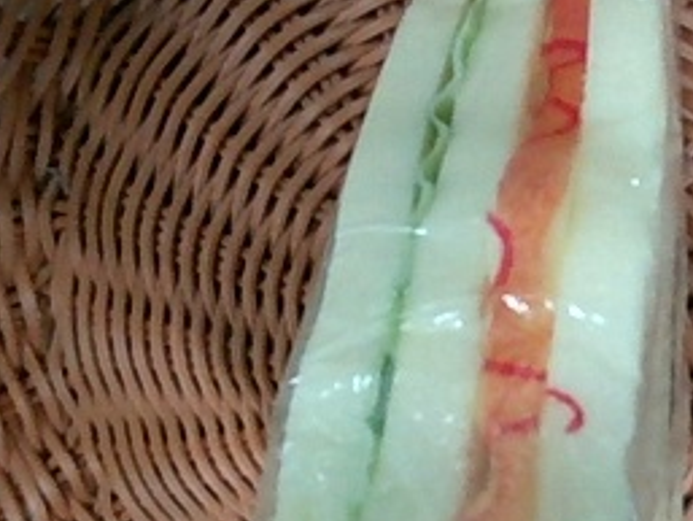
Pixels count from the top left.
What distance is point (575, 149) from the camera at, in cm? Close to 15.5 cm.
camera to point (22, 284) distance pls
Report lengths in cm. 25.0 cm or so.
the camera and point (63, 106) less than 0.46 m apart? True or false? True
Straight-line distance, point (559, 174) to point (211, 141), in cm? That's roughly 9.6 cm.
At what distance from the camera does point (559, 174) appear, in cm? It's roughly 15.4 cm from the lens.
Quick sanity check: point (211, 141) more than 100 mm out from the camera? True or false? True
